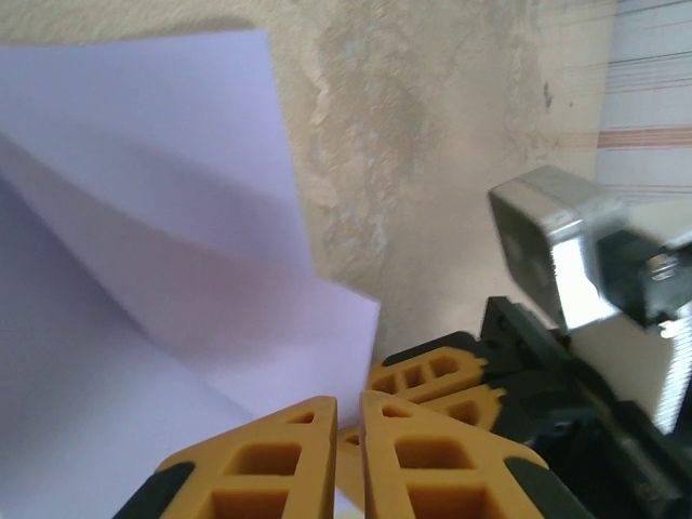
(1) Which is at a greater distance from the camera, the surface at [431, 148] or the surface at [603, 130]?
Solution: the surface at [603, 130]
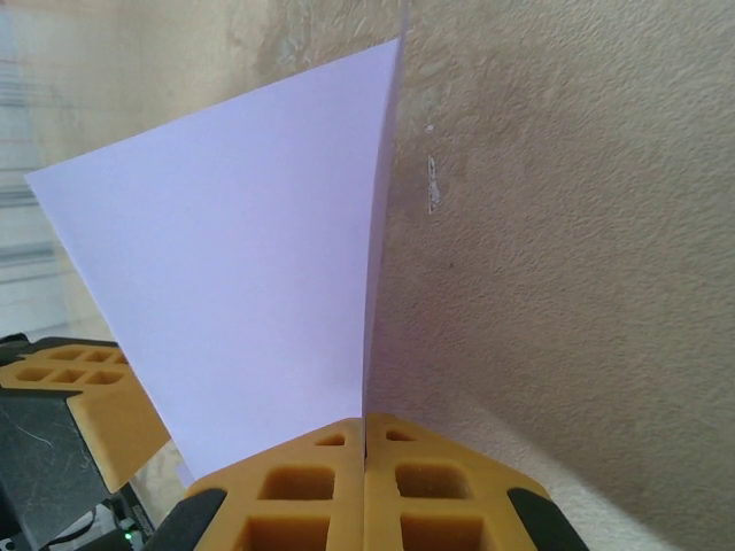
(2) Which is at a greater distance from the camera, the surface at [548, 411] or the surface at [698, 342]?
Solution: the surface at [548, 411]
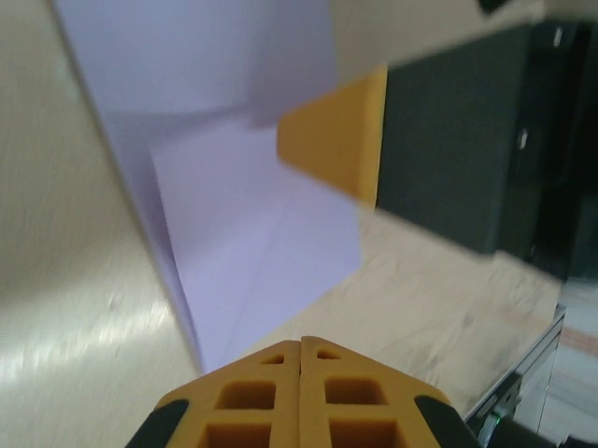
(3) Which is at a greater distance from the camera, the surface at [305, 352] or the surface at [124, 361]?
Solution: the surface at [124, 361]
